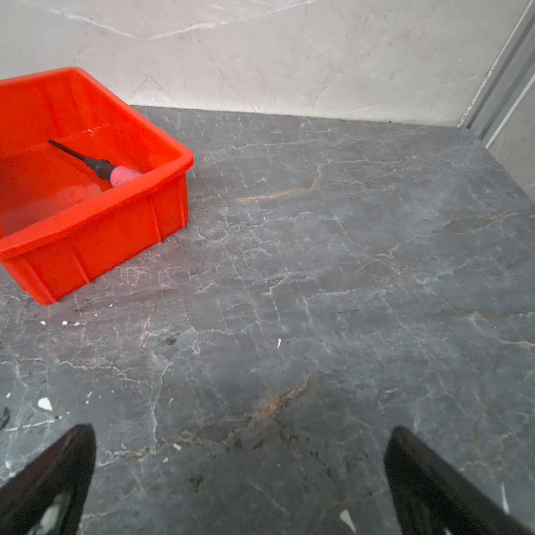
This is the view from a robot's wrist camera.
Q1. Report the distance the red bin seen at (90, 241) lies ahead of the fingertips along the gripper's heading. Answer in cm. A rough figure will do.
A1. 11 centimeters

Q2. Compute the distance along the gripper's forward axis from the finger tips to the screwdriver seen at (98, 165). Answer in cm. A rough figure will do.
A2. 21 centimeters

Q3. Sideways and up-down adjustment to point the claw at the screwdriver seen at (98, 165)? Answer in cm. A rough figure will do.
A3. left: 13 centimeters and up: 4 centimeters

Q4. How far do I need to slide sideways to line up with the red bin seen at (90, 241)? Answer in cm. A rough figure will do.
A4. left: 9 centimeters

